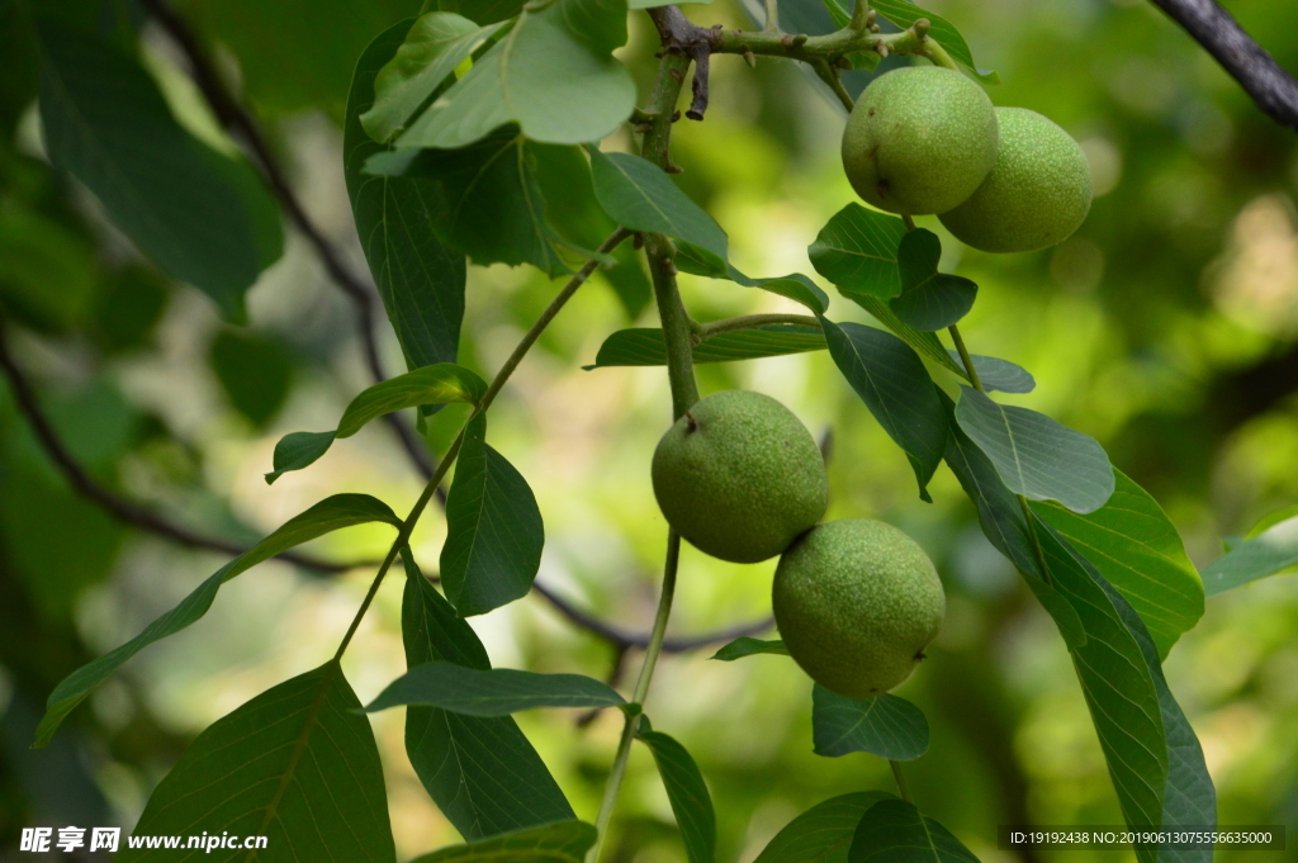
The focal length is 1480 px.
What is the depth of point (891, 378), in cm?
39.3
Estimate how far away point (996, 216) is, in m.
0.400
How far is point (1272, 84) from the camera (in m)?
0.458
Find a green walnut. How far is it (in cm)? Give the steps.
Location: (857, 605)
Edge pixels: (837, 522), (877, 695)
Size in pixels = sqrt((877 - 837)^2 + (695 - 522)^2) = 178 px
True size: about 4.4 cm
Depth = focal length * true size / size in pixels = 1480 * 4.4 / 178 = 36.6 cm
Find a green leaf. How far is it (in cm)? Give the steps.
Location: (208, 591)
Edge pixels: (34, 744), (366, 494)
Size in pixels = sqrt((366 - 34)^2 + (744 - 494)^2) = 416 px
True size: about 10.7 cm
Depth = focal length * true size / size in pixels = 1480 * 10.7 / 416 = 38.1 cm
